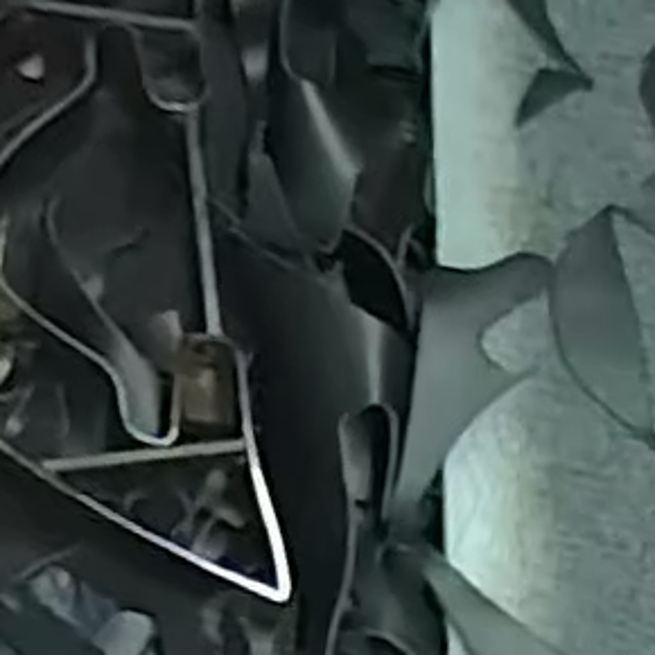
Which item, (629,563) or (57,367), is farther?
(57,367)

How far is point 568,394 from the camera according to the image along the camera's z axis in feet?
1.54

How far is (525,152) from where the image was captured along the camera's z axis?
51.4cm

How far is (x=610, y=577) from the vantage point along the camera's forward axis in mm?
441

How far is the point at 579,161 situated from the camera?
50.8cm

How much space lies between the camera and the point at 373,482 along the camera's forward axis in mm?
471

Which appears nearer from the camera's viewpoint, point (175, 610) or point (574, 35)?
point (175, 610)

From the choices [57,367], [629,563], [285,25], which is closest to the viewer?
[629,563]

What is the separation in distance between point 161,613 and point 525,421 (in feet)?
0.43

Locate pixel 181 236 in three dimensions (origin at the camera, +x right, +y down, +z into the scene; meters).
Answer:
(-0.051, -0.032, 0.521)

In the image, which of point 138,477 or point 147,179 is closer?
point 138,477

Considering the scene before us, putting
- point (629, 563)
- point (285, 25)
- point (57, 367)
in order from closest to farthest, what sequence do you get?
point (629, 563) < point (57, 367) < point (285, 25)

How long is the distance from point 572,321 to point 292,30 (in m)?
0.17

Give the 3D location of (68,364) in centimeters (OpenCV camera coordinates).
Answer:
(-8.6, 1.3, 49.5)

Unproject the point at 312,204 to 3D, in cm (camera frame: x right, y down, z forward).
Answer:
(-0.5, -4.3, 52.5)

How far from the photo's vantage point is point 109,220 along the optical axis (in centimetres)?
52.0

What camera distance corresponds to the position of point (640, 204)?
1.646 feet

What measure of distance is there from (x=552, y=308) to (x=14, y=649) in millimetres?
205

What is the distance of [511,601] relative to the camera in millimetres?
439

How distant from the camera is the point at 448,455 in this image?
46.4 cm

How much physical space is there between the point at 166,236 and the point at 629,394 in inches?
6.75

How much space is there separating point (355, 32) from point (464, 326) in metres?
0.14

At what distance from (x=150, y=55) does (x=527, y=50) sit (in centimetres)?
13.4
